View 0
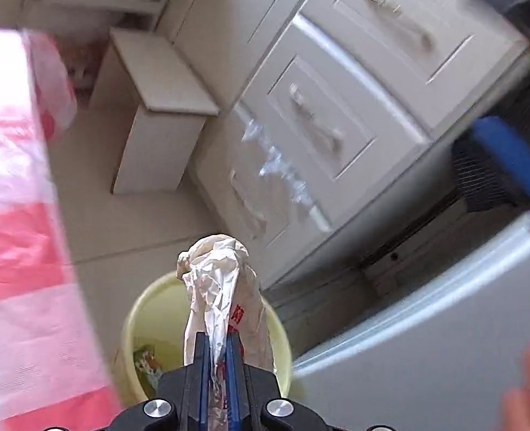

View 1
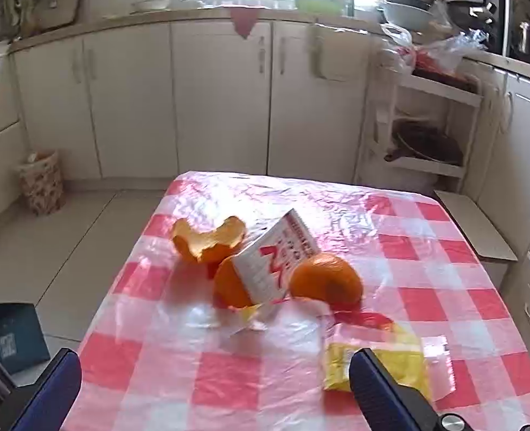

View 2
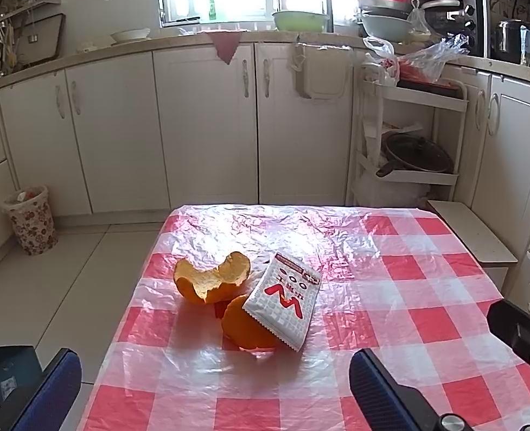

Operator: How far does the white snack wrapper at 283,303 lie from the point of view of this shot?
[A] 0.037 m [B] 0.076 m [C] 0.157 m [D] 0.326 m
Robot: D
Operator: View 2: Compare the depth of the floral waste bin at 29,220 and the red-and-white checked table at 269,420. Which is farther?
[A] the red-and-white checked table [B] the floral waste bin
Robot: B
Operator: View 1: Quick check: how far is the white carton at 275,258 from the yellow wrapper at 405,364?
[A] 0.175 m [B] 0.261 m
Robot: A
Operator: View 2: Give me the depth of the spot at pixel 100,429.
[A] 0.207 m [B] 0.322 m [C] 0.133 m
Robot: A
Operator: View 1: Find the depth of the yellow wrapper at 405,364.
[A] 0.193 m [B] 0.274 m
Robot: B
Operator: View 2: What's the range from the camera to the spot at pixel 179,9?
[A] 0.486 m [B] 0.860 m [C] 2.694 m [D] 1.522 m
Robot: D
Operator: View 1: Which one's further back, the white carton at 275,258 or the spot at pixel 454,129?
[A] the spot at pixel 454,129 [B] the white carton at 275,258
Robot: A
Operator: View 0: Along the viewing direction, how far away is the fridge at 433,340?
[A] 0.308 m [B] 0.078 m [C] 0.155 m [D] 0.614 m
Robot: A
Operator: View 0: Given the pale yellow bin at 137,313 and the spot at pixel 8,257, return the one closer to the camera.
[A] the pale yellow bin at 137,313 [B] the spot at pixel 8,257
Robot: B
